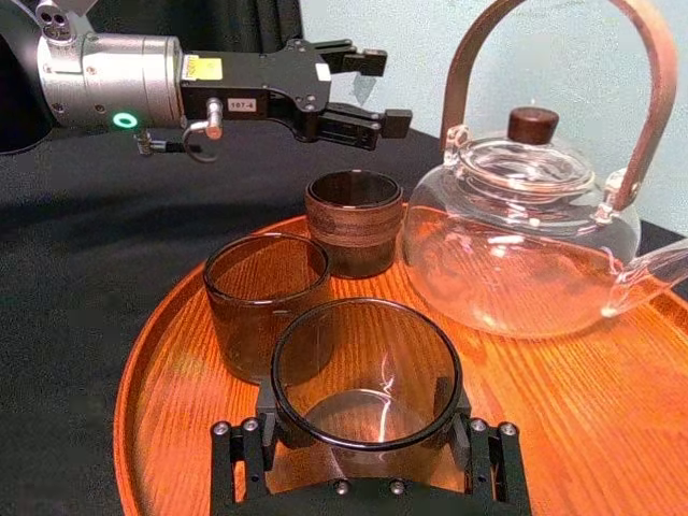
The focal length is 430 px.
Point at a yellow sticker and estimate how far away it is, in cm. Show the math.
Pixel: (205, 68)
Edge pixels: (184, 67), (221, 67)
Apparent span = 221 - 184 = 37 px
Actual span ≈ 2.4 cm
Depth = focal length · actual span / apparent span = 430 · 2.4 / 37 = 27.9 cm
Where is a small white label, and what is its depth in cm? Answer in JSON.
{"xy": [244, 105], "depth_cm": 28.0}
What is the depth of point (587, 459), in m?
0.191
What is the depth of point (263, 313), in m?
0.198
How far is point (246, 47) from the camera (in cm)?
86.4
